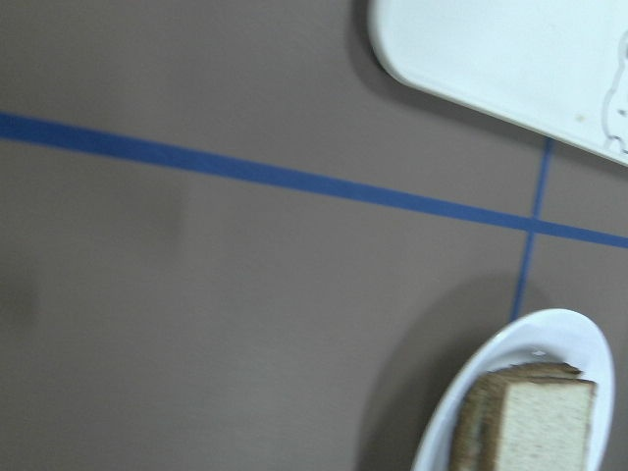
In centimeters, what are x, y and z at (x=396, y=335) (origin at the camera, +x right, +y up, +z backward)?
(5.2, -6.1, -28.6)

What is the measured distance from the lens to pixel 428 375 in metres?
0.307

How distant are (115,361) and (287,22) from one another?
17.6 centimetres

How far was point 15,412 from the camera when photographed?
18.2 centimetres

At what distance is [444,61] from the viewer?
27.4 cm

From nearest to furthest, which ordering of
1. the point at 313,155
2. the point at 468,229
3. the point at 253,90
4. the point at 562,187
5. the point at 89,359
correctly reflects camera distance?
the point at 89,359 → the point at 253,90 → the point at 313,155 → the point at 468,229 → the point at 562,187

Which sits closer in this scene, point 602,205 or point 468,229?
point 468,229

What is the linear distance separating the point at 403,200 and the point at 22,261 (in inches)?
7.73

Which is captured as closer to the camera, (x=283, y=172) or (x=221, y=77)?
(x=221, y=77)

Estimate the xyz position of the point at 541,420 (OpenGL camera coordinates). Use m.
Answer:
(0.152, -0.122, -0.305)

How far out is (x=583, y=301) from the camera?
0.400 m

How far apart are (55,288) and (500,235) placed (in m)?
0.279

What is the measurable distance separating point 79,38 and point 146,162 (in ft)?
0.172

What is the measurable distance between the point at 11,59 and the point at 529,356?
0.356 metres

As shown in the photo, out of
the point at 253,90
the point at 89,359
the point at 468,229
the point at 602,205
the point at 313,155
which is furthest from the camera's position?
the point at 602,205

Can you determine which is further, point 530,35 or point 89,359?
point 530,35

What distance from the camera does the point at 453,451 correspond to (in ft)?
1.024

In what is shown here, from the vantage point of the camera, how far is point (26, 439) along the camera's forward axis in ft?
0.608

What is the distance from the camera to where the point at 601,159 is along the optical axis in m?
0.383

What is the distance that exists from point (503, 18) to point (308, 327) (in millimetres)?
234

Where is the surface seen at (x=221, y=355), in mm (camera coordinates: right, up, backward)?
(-46, -58, -226)

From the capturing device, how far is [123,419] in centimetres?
20.5

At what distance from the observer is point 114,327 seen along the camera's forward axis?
19.8 cm
